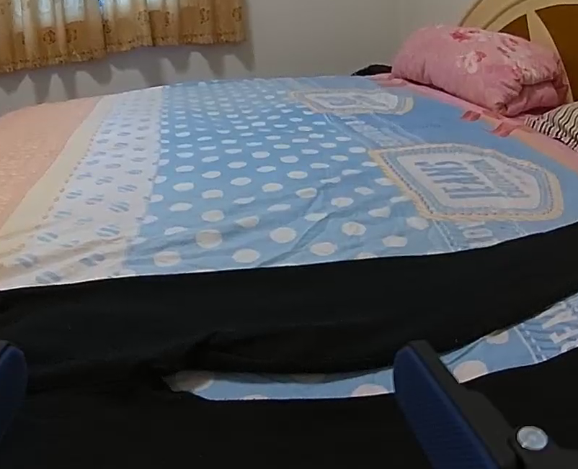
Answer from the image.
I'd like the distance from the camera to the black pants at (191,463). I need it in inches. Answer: about 10.1 inches
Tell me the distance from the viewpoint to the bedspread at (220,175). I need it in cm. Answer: about 70.5 centimetres
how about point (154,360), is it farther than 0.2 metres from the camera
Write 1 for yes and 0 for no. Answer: 1
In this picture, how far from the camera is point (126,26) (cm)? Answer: about 196.2 centimetres
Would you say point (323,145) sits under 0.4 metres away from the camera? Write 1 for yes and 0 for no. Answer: 0
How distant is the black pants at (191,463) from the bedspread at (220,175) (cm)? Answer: about 51.4 centimetres
